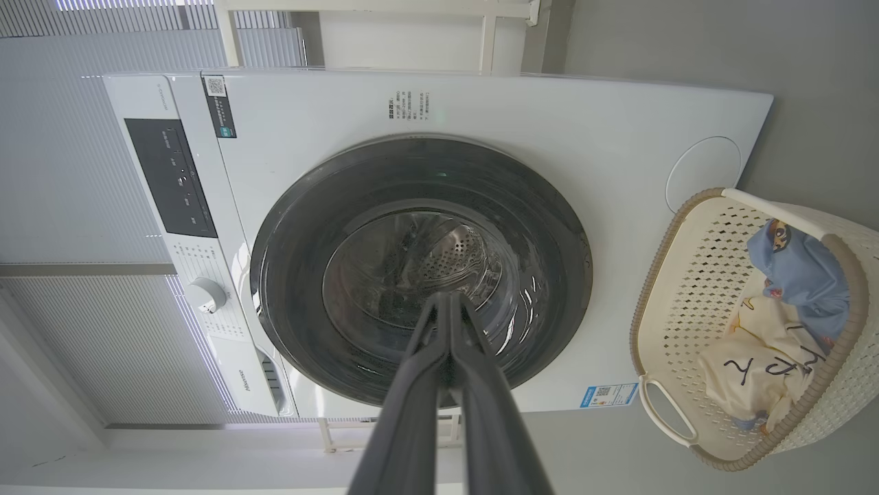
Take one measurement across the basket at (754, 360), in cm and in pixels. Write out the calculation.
Actual size ≈ 25.1 cm
Edge pixels: (754, 196), (754, 463)
Size in the image = 463 - 196 = 267 px
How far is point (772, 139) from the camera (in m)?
0.408
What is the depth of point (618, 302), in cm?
52.7
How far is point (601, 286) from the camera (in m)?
0.510
